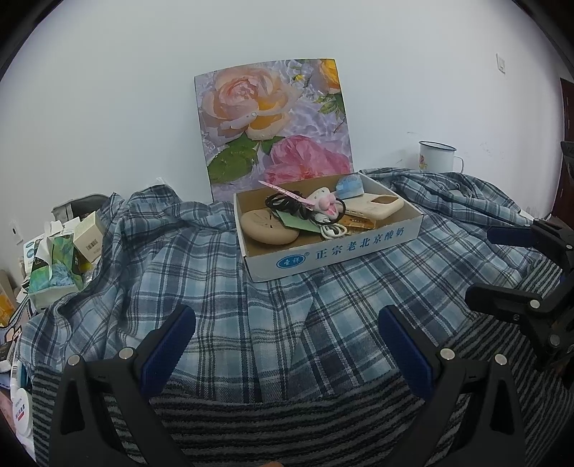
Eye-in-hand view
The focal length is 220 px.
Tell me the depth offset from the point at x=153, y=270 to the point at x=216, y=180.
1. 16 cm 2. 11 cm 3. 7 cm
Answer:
1
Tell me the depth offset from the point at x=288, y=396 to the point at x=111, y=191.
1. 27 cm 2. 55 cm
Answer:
1
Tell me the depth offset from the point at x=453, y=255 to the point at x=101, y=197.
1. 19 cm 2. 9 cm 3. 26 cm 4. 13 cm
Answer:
4
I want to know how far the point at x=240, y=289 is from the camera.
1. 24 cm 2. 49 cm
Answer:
1
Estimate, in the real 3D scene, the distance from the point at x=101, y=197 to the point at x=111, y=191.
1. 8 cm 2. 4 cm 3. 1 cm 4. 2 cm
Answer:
2
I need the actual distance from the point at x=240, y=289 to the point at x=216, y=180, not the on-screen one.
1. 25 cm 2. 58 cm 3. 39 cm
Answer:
1
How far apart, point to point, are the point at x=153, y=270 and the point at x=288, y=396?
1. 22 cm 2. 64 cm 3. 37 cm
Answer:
1
